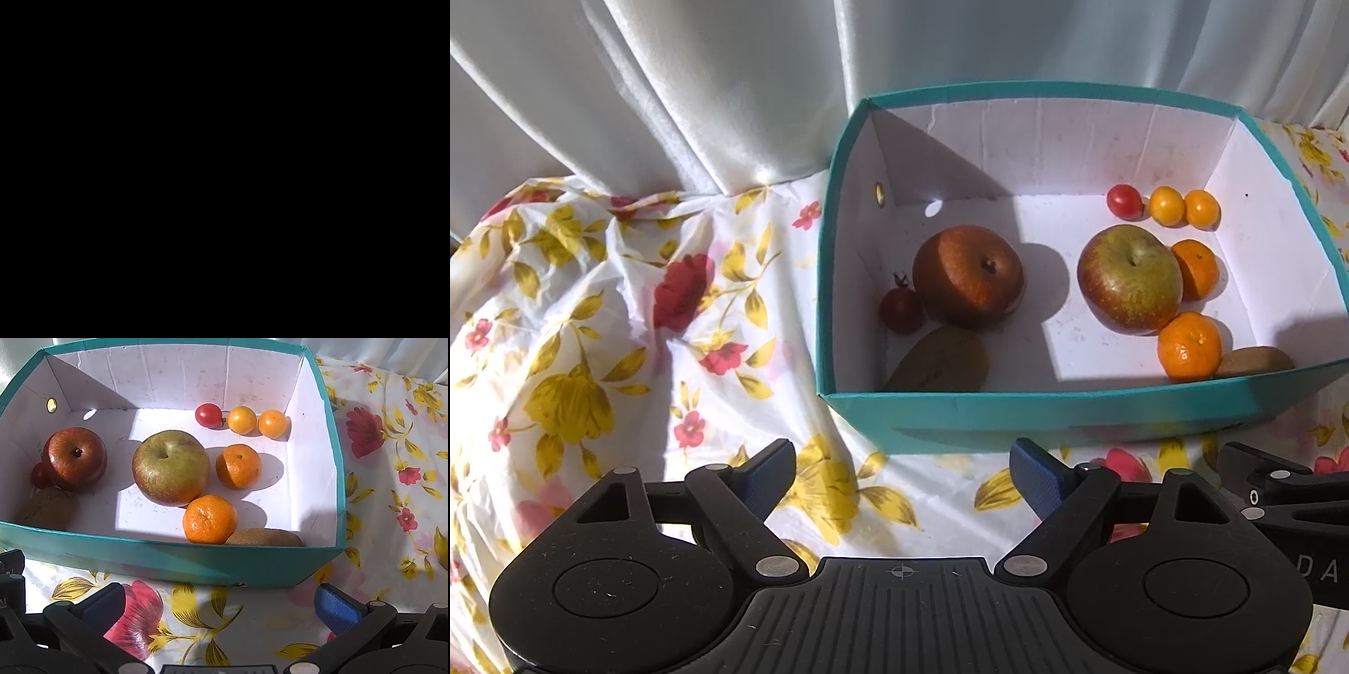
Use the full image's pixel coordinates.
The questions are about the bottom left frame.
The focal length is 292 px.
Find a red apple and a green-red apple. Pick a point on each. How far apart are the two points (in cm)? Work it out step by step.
Red apple: at (76, 463), depth ≈ 24.3 cm
Green-red apple: at (170, 465), depth ≈ 23.0 cm
Difference in the image plane ≈ 9.2 cm
Depth difference = 24.3 − 23.0 = 1.3 cm
Total distance = √(difference in the image plane² + depth difference²) = √(9.2² + 1.3²) = 9.3 cm
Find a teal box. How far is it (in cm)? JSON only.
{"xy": [145, 553], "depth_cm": 16.7}
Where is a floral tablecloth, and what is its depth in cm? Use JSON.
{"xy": [429, 487], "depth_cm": 30.1}
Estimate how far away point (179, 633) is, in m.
0.23
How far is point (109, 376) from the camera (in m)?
0.28
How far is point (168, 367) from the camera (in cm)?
27.3
